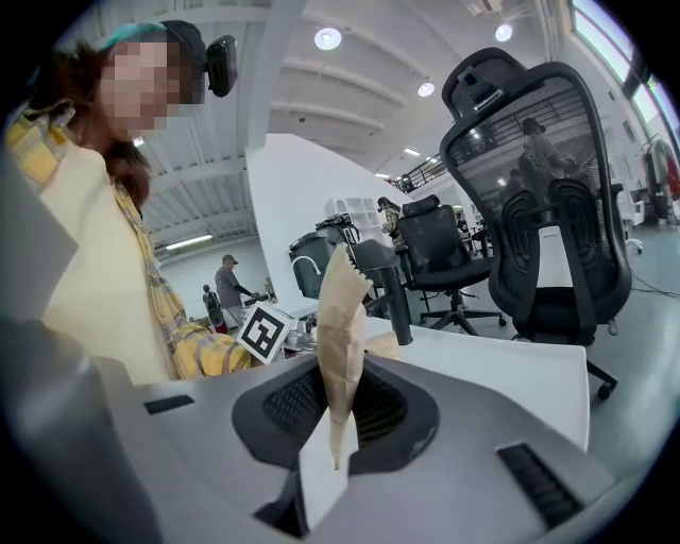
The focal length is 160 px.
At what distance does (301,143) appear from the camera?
2.71 m

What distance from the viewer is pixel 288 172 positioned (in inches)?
96.77

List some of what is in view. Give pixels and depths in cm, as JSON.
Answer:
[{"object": "tap", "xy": [392, 292], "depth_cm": 33.2}, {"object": "packet", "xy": [342, 320], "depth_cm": 7.5}]

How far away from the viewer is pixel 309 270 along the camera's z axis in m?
1.50

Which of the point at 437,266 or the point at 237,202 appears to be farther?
the point at 237,202

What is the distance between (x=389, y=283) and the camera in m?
0.33

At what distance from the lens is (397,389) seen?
0.198 feet

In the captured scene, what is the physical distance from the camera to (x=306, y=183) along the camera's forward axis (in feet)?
8.62

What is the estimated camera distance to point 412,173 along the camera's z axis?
4.99 m

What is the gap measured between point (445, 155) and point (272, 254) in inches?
63.66

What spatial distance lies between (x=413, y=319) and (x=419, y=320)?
5.1 centimetres

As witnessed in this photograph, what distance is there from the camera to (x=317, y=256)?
143.2 centimetres

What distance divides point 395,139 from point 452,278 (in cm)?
596.5

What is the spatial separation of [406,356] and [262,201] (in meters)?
1.88

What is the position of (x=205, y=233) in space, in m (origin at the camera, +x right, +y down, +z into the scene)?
(-3.386, -1.008, 3.232)

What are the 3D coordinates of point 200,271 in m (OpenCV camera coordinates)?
(-3.585, -0.055, 3.299)

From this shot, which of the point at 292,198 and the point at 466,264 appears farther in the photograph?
the point at 292,198

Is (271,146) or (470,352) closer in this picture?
(470,352)
